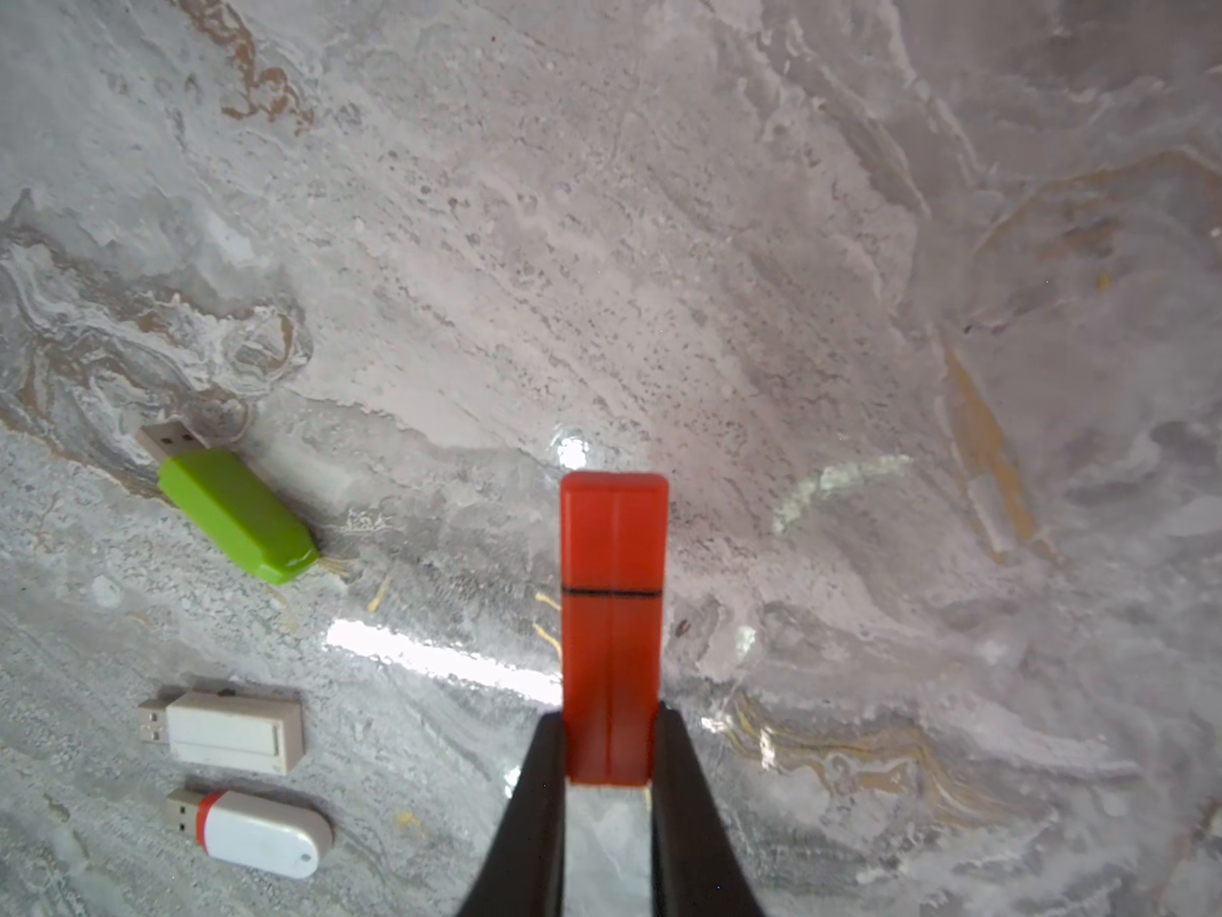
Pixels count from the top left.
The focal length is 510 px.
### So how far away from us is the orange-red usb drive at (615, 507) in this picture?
8 centimetres.

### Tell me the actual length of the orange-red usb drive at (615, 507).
5 centimetres.

